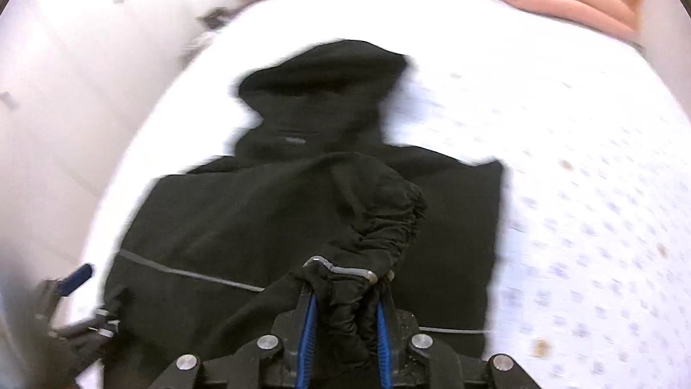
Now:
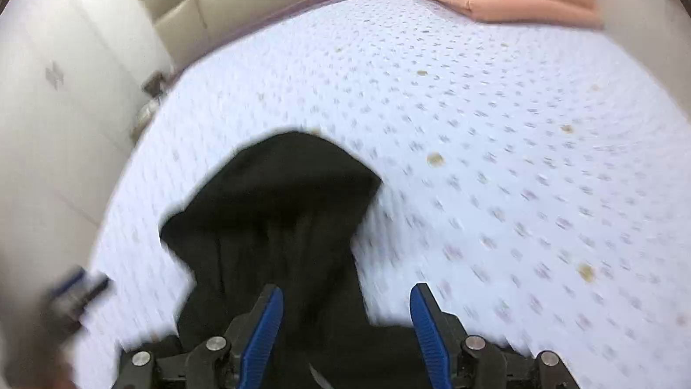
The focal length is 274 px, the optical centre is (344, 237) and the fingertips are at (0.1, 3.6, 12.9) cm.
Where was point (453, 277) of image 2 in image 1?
[456, 136]
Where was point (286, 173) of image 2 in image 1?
[350, 57]
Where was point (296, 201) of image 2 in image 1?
[351, 74]
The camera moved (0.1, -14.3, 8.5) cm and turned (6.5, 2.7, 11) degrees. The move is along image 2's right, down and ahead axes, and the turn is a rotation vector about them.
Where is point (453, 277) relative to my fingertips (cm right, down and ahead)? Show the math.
Same point in image 1: (456, 136)
Lens distortion: too large to triangulate
Depth by eye ~ 22.3 cm
Right of the camera ~ 9.4 cm
Down from the camera ~ 3.4 cm
Offset = (right, down, depth) - fingertips = (9.4, 3.4, 22.3) - (0.1, 3.6, 12.9) = (9.3, -0.2, 9.4) cm
Would closing now pinch that exact spot? no
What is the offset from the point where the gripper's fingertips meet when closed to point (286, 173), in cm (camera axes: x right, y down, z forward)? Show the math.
Same point in image 1: (350, 57)
Lens distortion: too large to triangulate
Depth by eye ~ 25.2 cm
Right of the camera ~ -5.5 cm
Down from the camera ~ -6.1 cm
Offset = (right, down, depth) - fingertips = (-5.5, -6.1, 25.2) - (0.1, 3.6, 12.9) = (-5.6, -9.7, 12.3) cm
Would closing now pinch that exact spot? no
